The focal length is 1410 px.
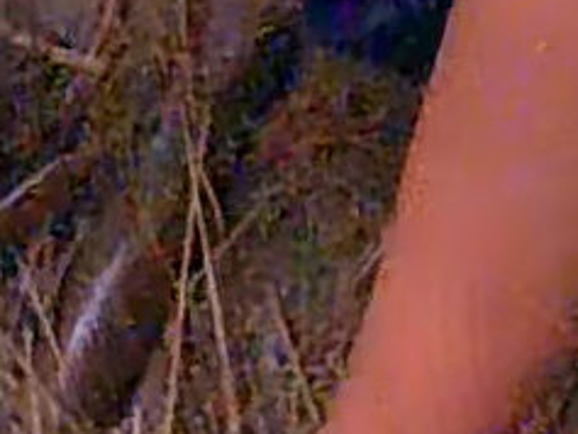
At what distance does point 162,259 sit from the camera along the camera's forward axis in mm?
717

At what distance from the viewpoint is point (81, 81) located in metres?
0.739

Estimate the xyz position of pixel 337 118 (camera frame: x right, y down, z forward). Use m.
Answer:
(0.025, -0.050, 0.729)

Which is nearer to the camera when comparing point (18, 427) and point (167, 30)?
point (18, 427)

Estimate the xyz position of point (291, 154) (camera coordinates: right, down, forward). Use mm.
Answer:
(1, -32, 729)

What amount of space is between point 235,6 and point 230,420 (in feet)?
0.702

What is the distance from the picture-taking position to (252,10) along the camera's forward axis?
73.7cm

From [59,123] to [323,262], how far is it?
0.506ft

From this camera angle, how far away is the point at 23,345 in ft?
2.279

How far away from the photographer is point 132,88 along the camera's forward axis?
0.738m

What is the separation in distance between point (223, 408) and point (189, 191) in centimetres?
11.4

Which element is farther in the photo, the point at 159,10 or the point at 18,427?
the point at 159,10

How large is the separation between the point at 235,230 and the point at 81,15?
0.458ft

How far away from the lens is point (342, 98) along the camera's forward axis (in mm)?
729

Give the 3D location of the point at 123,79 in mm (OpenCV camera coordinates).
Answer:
(-86, -71, 740)

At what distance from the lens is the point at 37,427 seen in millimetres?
678

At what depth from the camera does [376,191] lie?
28.34 inches

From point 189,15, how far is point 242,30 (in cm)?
3.0

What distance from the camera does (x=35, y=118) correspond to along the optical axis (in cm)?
73.2

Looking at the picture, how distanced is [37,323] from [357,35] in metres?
0.217
